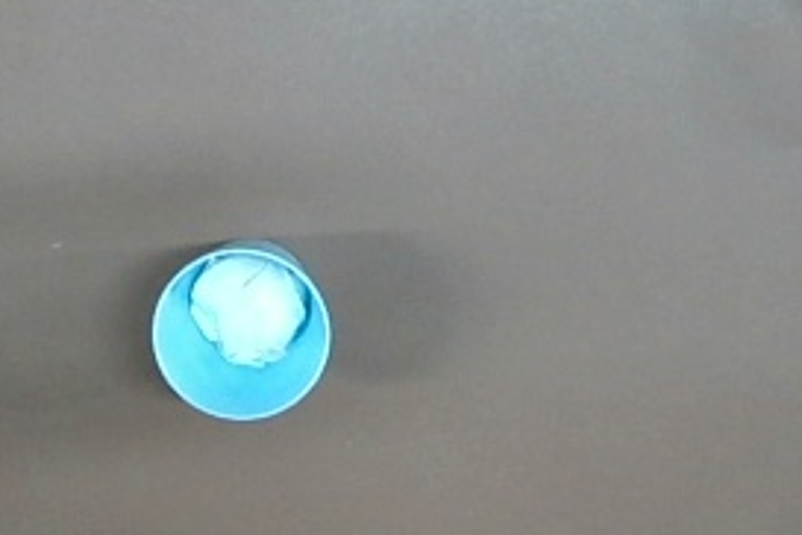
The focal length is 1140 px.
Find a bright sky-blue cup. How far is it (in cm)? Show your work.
Pixel: (227, 389)
Endpoints: (168, 382), (312, 286)
Span in pixels = sqrt((312 - 168)^2 + (382 - 286)^2) = 173 px
Physical span: about 8.4 cm
Distance from the camera = focal length * physical span / span in pixels = 1140 * 8.4 / 173 = 55.4 cm
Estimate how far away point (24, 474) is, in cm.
59.6
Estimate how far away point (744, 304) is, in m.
0.581
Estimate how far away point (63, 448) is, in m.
0.593
